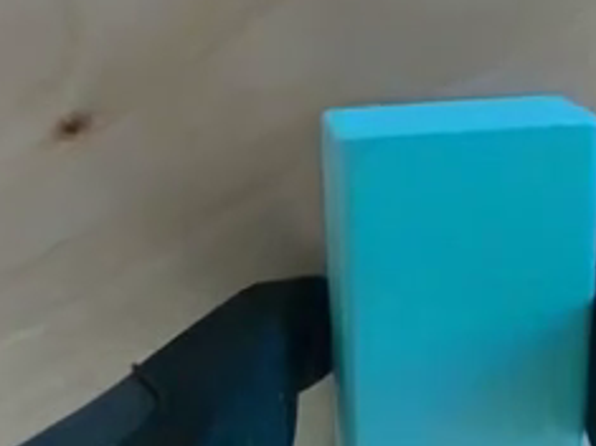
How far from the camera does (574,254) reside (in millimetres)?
85

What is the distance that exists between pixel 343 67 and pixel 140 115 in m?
0.025

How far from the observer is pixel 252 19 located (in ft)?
0.312

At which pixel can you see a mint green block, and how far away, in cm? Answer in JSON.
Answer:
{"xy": [460, 345], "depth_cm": 8.9}

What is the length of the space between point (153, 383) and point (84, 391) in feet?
0.144

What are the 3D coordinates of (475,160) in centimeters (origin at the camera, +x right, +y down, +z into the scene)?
(1.8, -0.6, 8.2)

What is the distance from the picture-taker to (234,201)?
0.338 feet

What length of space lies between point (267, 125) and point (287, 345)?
2.6 cm

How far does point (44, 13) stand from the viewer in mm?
96

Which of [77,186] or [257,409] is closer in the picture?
[257,409]

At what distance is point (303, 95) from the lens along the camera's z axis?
98 millimetres

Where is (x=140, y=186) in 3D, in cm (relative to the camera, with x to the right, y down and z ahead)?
(-1.9, -0.5, 10.3)

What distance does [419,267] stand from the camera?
8.6 cm

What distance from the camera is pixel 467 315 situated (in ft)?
0.288

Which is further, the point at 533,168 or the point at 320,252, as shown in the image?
the point at 320,252

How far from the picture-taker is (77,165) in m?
0.103

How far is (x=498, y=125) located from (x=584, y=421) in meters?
0.038
